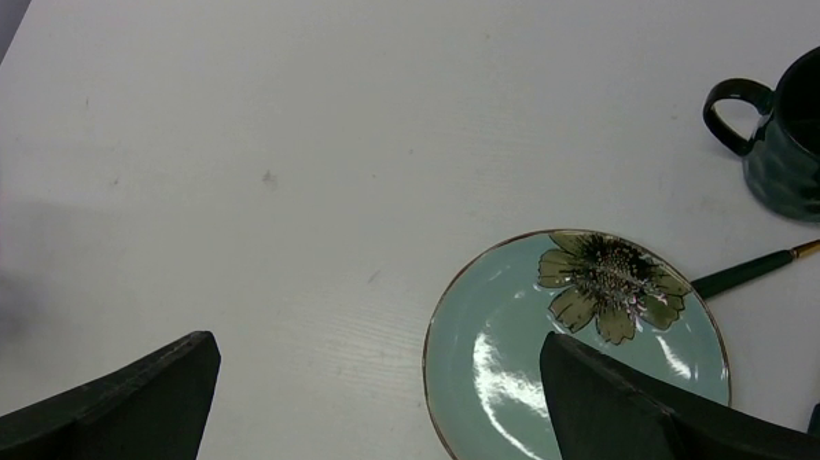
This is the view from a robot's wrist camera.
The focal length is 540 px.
(1) If the green flowered plate near (589, 286) were pushed a little toward the left edge of the frame, would it get farther from the centre? Format: JSON
Solution: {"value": "no"}
(2) Scanning the image from left to right, would you reach the dark mug near (782, 153) after or before the gripper? Format: JSON
Solution: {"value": "after"}
(3) To close the horizontal gap between the dark mug near (782, 153) and the gripper by moving only the dark mug near (782, 153), should it be shifted right or left? Format: JSON
Solution: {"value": "left"}
(4) Assuming x increases rightward, does the green flowered plate near (589, 286) have a larger x-coordinate than the image's centre pixel? Format: JSON
Solution: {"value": "yes"}
